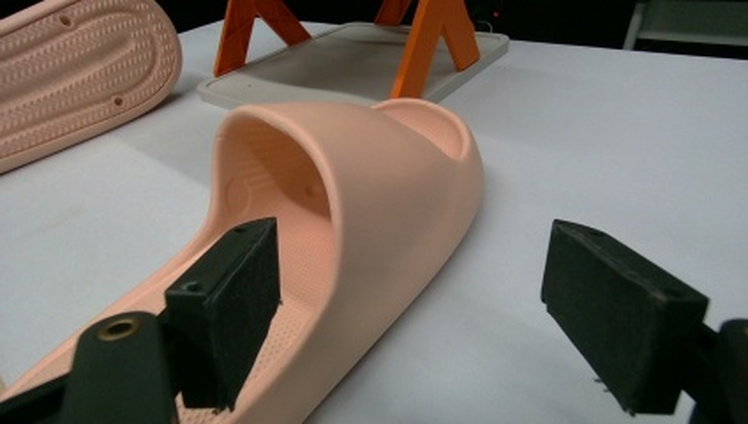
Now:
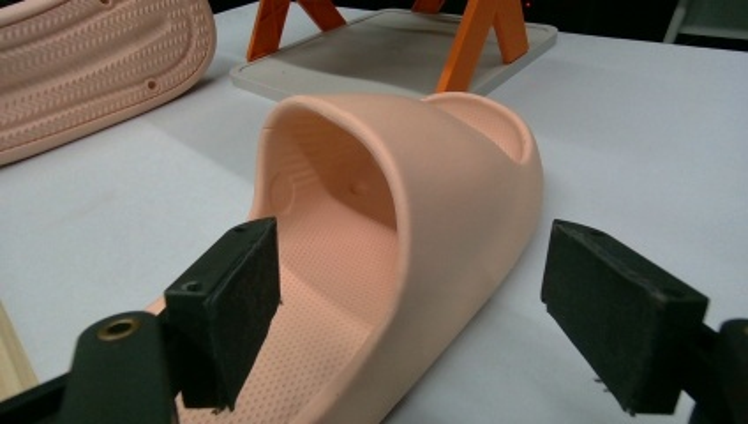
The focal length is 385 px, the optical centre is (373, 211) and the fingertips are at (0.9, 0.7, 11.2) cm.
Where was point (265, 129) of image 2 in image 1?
[217, 138]
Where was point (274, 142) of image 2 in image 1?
[227, 149]
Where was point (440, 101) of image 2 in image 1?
[388, 107]
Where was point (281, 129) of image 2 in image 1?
[233, 137]
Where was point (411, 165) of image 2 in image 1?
[344, 162]
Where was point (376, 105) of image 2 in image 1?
[318, 111]
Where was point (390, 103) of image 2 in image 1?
[333, 109]
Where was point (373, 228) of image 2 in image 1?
[327, 226]
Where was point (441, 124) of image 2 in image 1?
[381, 127]
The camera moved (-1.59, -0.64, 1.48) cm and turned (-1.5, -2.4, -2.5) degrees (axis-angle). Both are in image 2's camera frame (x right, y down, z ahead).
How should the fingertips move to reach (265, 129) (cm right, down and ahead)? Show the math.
Same point in image 1: (217, 138)
Lens distortion: small
Without the rotation = (217, 138) rotated by (1.5, 2.4, 2.5) degrees = (238, 122)
Parallax in x = 238 − 265 = -27 px
Pixels from centre = 238 − 373 = -135 px
Depth = (focal length × move right − pixels from centre × move ahead) / parallax = (385 × (-1.59) − (-135) × 1.48) / (-27) = (-612.15 − (-199.8)) / (-27) = -412.35 / (-27) = 15.3 cm
Right of the camera = (x − centre x) × depth / focal length = (265 − 373) × 15.3 / 385 = -4.3 cm
Down from the camera = (y − centre y) × depth / focal length = (129 − 211) × 15.3 / 385 = -3.3 cm
From the fingertips = (right, down, depth) − fingertips = (-4.3, -3.3, 15.3) − (0.9, 0.7, 11.2) = (-5.2, -4.0, 4.1) cm
Would the fingertips close on that exact spot? no
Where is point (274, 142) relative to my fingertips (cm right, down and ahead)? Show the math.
Same point in image 1: (227, 149)
Lens distortion: small
Without the rotation = (227, 149) rotated by (1.5, 2.4, 2.5) degrees = (248, 134)
Parallax in x = 248 − 274 = -26 px
Pixels from centre = 248 − 373 = -125 px
Depth = (focal length × move right − pixels from centre × move ahead) / parallax = (385 × (-1.59) − (-125) × 1.48) / (-26) = (-612.15 − (-185)) / (-26) = -427.15 / (-26) = 16.4 cm
Right of the camera = (x − centre x) × depth / focal length = (274 − 373) × 16.4 / 385 = -4.2 cm
Down from the camera = (y − centre y) × depth / focal length = (142 − 211) × 16.4 / 385 = -2.9 cm
From the fingertips = (right, down, depth) − fingertips = (-4.2, -2.9, 16.4) − (0.9, 0.7, 11.2) = (-5.1, -3.6, 5.2) cm
Would the fingertips close on that exact spot? no
